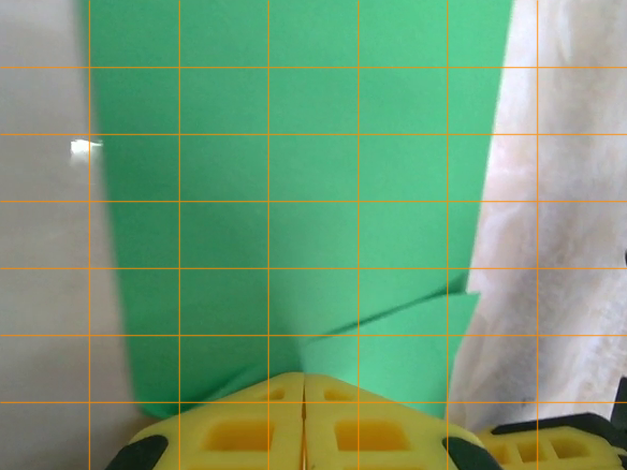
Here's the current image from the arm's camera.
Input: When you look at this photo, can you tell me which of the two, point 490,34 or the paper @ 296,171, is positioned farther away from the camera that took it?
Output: point 490,34
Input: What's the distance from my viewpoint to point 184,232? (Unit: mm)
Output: 68 millimeters
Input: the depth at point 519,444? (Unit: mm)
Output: 135 millimeters
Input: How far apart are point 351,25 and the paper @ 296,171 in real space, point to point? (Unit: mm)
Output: 30 millimeters
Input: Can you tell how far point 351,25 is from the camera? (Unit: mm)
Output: 80 millimeters
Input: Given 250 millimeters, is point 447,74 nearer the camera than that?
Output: yes
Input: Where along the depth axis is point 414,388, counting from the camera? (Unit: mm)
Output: 126 millimeters
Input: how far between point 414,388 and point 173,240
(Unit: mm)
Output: 91 millimeters
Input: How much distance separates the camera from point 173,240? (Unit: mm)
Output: 67 millimeters
